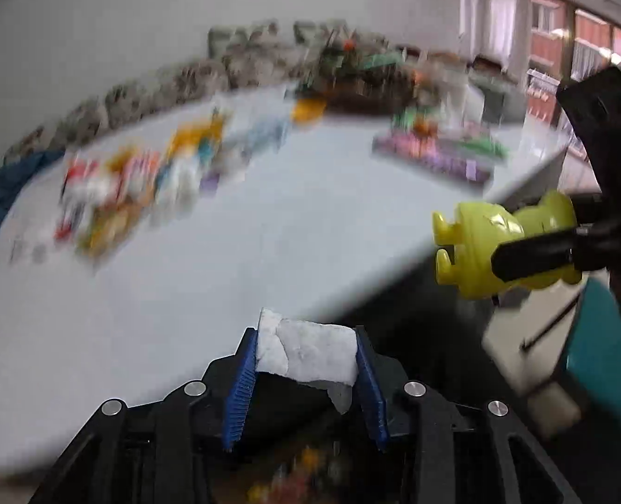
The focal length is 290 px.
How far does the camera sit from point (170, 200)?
314mm

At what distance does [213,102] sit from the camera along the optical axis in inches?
27.87

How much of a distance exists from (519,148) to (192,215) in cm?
57.5

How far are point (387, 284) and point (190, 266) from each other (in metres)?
0.166

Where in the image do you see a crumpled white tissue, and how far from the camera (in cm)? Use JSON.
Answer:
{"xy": [309, 354], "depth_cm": 11.1}

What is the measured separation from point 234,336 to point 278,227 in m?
0.118

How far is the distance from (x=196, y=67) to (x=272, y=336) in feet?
6.041

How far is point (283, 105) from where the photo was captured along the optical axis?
0.599 metres

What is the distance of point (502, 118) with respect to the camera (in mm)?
501

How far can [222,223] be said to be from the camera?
0.912 ft

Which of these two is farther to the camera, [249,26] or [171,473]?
[249,26]

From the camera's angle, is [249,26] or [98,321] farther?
[249,26]

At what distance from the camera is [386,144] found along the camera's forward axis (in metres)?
0.385

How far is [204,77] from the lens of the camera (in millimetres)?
1435

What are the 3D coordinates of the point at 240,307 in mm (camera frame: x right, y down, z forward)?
(-51, 40, 202)

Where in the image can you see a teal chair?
(607, 361)

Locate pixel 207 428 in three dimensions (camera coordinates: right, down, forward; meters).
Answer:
(-0.026, 0.045, 0.061)

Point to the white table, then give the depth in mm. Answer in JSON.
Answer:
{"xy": [165, 281], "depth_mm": 223}

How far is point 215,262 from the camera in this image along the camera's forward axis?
238 millimetres

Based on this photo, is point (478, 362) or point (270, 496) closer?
point (478, 362)
